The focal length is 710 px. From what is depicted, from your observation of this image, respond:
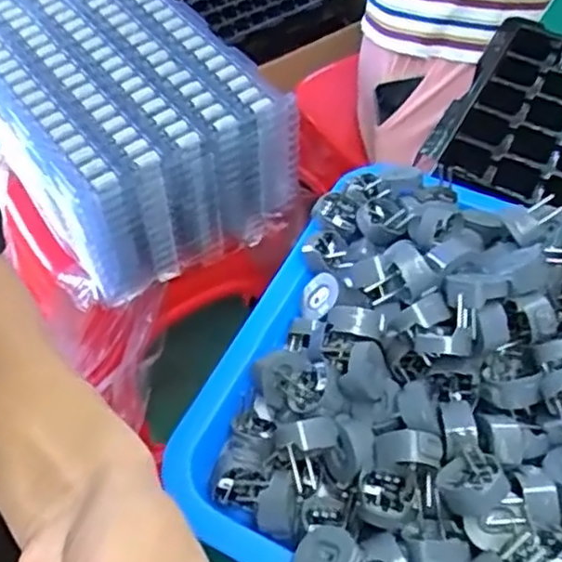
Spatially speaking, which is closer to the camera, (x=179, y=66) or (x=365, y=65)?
(x=179, y=66)

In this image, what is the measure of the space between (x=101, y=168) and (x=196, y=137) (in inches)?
3.63

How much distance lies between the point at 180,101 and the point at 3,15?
259 mm

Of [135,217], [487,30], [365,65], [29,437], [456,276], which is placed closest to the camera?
[29,437]

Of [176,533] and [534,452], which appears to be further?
[534,452]

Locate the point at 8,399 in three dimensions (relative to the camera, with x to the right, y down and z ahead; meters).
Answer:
(-0.112, 0.049, 0.290)

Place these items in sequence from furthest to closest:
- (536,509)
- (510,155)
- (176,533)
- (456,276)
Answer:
(510,155) > (456,276) > (536,509) > (176,533)

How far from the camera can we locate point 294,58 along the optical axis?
3.610 feet

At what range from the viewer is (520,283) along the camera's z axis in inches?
13.63

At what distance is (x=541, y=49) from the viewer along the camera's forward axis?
53.1 centimetres

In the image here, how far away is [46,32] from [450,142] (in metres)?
0.475

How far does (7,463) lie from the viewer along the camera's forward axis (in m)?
0.280

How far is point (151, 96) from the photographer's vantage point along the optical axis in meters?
0.673

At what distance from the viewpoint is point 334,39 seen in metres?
1.052

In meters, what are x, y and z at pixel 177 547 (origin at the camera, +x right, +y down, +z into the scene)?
(-0.033, 0.085, 0.231)

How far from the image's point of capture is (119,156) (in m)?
0.623

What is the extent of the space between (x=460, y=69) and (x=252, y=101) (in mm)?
249

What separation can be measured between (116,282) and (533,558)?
50.1cm

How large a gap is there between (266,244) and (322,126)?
0.767ft

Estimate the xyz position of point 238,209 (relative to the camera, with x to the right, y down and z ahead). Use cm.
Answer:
(-4.6, -7.7, 74.8)

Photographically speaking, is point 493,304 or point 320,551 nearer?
point 320,551

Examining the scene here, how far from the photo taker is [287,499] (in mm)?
325

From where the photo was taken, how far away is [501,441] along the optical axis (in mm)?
325
